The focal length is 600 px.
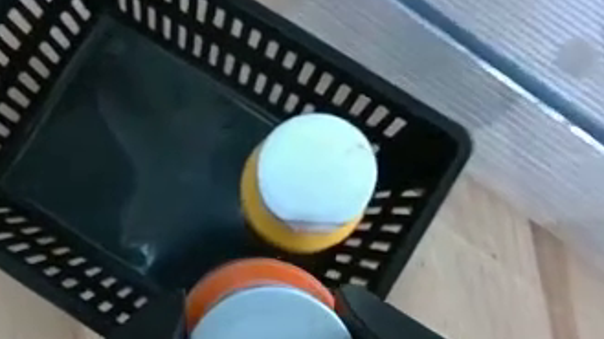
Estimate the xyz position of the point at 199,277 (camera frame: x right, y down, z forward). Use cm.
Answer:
(-4.0, 4.2, 22.6)

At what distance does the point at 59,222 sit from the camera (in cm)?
22.2

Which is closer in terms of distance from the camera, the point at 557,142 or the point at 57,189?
the point at 57,189

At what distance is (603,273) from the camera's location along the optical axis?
9.75 inches

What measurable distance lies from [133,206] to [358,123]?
91mm

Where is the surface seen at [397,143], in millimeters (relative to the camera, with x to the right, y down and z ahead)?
(31, -8, 207)

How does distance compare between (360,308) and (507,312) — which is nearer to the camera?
(360,308)

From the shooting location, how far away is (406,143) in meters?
0.205

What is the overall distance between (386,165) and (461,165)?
1.27 inches

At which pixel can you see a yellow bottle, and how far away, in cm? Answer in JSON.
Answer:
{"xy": [309, 184], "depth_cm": 13.5}

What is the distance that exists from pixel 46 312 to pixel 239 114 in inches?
4.24

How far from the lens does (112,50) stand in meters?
0.235

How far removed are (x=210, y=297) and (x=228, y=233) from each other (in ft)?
0.441

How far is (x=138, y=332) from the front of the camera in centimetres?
8.1

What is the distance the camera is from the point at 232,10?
19.6 cm

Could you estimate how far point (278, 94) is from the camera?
0.744ft

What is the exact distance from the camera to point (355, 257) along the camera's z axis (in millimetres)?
202

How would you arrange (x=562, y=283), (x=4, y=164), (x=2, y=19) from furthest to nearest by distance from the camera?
(x=562, y=283), (x=4, y=164), (x=2, y=19)
